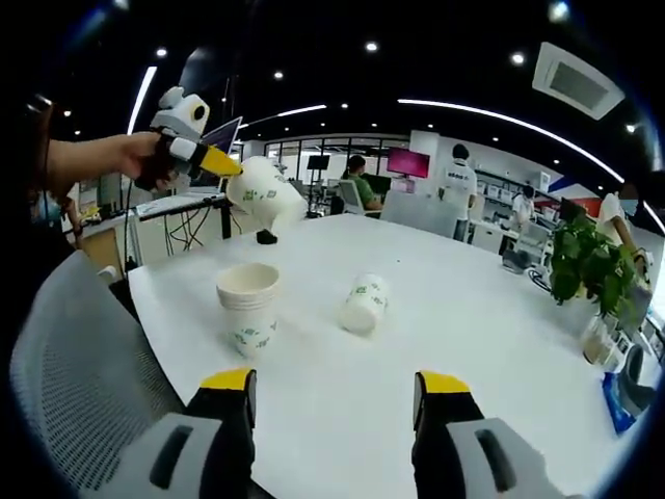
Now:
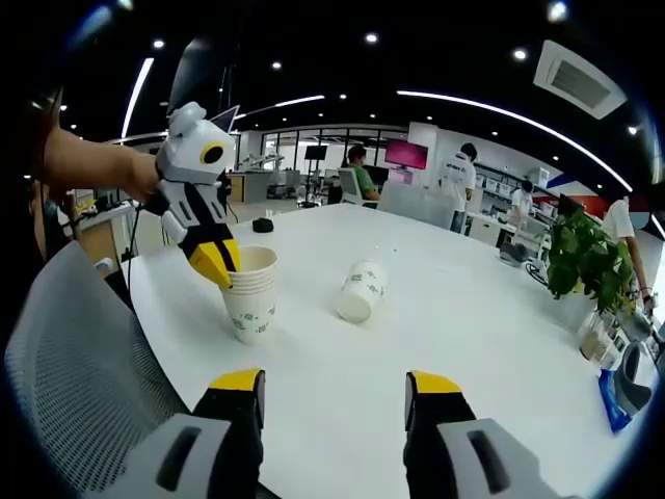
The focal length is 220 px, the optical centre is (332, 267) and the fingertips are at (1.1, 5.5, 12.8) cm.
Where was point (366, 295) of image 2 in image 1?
[370, 307]
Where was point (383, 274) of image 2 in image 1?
[387, 286]
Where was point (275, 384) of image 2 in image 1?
[277, 396]
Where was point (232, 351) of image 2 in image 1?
[233, 363]
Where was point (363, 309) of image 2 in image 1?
[367, 320]
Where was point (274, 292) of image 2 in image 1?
[276, 307]
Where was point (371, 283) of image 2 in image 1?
[375, 295]
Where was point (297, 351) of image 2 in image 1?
[300, 363]
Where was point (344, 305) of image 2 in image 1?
[348, 317]
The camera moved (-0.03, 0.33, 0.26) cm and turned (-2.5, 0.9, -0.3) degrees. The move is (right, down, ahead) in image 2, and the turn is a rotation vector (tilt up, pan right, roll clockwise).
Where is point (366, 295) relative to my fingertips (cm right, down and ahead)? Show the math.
In image 1: (370, 307)
Lens distortion: small
With the camera's turn undone = (370, 307) rotated by (2.5, -0.9, 0.3) degrees = (366, 297)
Shift in y = 297 - 295 = 2 px, too small to triangulate
Depth ≈ 30.0 cm
Right of the camera = (x - centre x) × depth / focal length = (366 - 332) × 30.0 / 220 = 4.6 cm
Down from the camera = (y - centre y) × depth / focal length = (295 - 267) × 30.0 / 220 = 3.8 cm
Offset = (right, down, depth) - fingertips = (4.6, 3.8, 30.0) - (1.1, 5.5, 12.8) = (3.5, -1.7, 17.2) cm
Would the fingertips close on that exact spot? no
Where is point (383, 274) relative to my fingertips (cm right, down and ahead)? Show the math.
In image 1: (387, 286)
Lens distortion: small
With the camera's turn undone = (387, 286) rotated by (2.5, -0.9, 0.3) degrees = (383, 277)
Shift in y = 277 - 274 = 3 px, too small to triangulate
Depth ≈ 34.3 cm
Right of the camera ≈ 8.2 cm
Down from the camera ≈ 1.2 cm
Offset = (right, down, depth) - fingertips = (8.2, 1.2, 34.3) - (1.1, 5.5, 12.8) = (7.1, -4.3, 21.5) cm
Would the fingertips close on that exact spot? no
